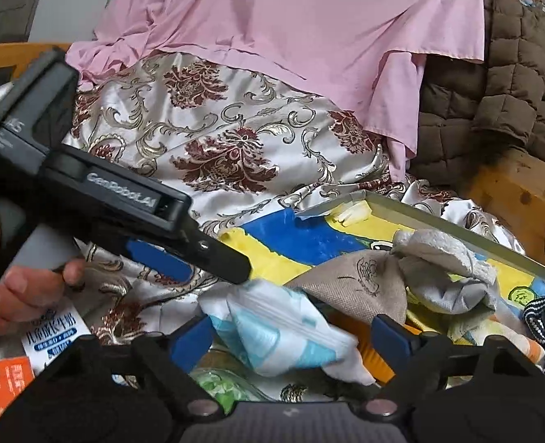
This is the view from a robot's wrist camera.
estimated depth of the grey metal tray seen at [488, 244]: 30.3 cm.
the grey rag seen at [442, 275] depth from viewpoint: 18.3 cm.
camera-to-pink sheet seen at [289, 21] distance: 81.1 cm.
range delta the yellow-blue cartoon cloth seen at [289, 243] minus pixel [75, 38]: -57.3 cm.
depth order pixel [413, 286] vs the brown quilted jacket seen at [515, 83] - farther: The brown quilted jacket seen at [515, 83].
